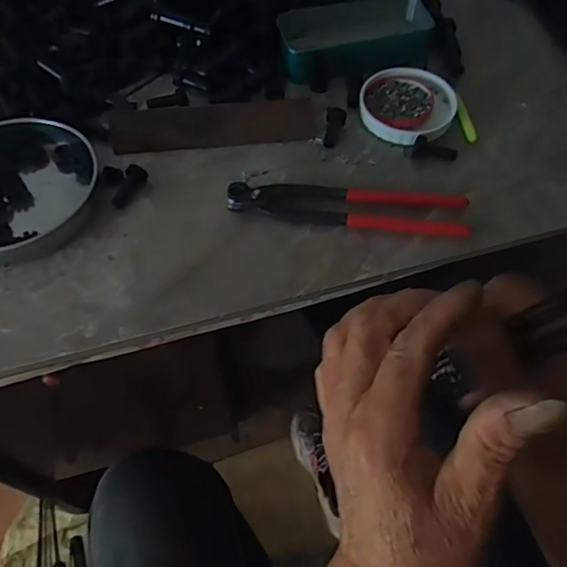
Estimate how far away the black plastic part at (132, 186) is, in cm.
44.0
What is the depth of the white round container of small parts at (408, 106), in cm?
50.7
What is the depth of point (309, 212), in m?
0.425
